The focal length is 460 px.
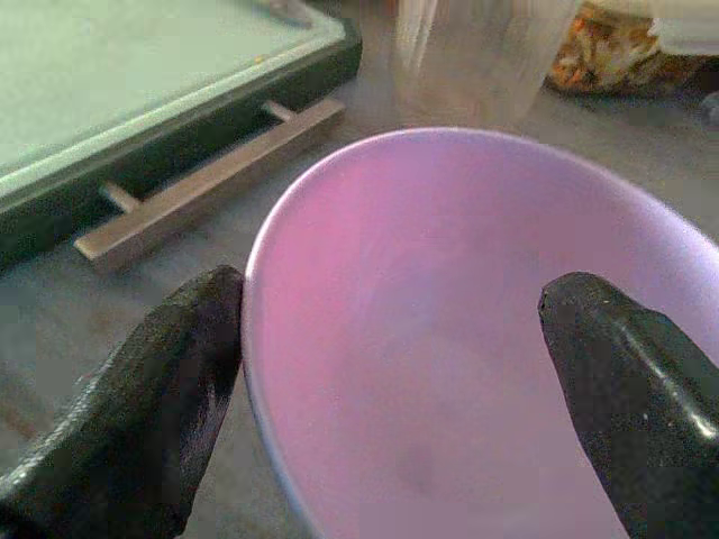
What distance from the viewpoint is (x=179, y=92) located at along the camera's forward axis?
0.646ft

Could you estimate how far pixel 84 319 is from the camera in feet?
0.470

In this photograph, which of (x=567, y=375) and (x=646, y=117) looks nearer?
(x=567, y=375)

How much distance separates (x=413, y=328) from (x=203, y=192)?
89mm

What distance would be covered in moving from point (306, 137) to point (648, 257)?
138mm

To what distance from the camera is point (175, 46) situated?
21.9 cm

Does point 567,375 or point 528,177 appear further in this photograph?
point 528,177

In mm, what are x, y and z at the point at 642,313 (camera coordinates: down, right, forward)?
(8, 47, 75)

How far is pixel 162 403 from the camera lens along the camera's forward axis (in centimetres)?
6.1

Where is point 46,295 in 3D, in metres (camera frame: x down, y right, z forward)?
(0.010, -0.102, 0.146)

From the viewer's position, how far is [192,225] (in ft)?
0.554

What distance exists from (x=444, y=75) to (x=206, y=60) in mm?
114

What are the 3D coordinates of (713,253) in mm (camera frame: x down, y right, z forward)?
(-3, 92, 117)

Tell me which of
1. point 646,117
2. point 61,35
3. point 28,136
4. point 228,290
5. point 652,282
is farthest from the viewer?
point 646,117

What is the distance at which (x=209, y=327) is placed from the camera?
0.248ft

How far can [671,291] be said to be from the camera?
124mm

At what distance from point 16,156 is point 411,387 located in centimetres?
15.7

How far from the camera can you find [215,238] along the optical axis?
6.64 inches

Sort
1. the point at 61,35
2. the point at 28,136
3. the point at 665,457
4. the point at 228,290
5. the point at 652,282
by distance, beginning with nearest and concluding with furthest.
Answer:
the point at 665,457 < the point at 228,290 < the point at 652,282 < the point at 28,136 < the point at 61,35

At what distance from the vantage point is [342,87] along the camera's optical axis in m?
0.247

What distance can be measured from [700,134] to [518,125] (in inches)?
4.79

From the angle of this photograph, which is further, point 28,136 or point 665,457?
point 28,136

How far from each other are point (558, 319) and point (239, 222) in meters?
0.123
